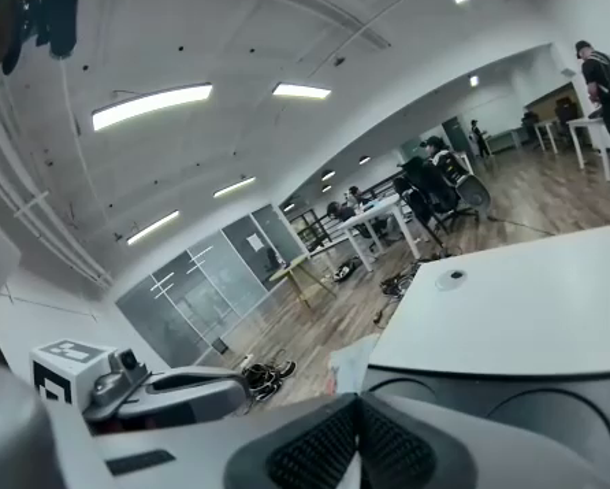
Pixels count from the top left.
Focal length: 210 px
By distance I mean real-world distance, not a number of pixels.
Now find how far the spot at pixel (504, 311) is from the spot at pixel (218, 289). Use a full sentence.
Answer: The Euclidean distance from the spot at pixel (218, 289) to the spot at pixel (504, 311) measures 5.36 metres.
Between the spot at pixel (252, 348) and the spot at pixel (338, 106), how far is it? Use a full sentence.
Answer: Measured in 3D, the distance from the spot at pixel (338, 106) to the spot at pixel (252, 348) is 4.58 metres.
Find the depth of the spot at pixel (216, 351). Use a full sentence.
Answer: From where the picture was taken, the spot at pixel (216, 351) is about 3.87 metres away.
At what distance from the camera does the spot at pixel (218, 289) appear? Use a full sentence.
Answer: In camera coordinates, the spot at pixel (218, 289) has a depth of 4.91 metres.
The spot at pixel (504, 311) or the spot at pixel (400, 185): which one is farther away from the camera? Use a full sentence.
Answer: Seen from the camera, of the spot at pixel (504, 311) and the spot at pixel (400, 185) the further one is the spot at pixel (400, 185).
